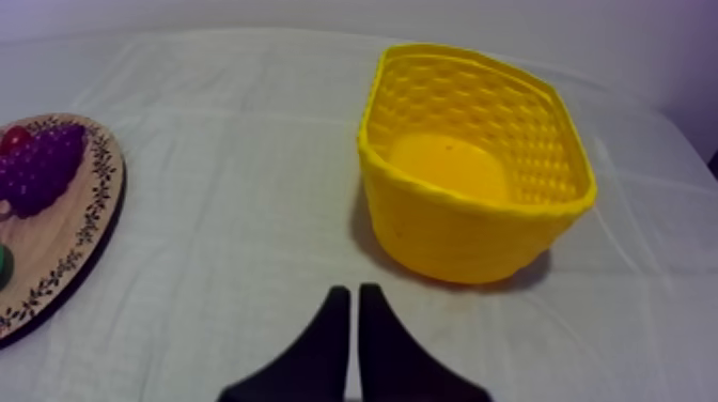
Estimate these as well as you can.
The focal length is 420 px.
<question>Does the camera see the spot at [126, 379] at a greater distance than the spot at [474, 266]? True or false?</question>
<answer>False.</answer>
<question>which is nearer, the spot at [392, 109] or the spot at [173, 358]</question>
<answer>The spot at [173, 358].</answer>
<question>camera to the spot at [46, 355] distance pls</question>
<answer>0.215 m.</answer>
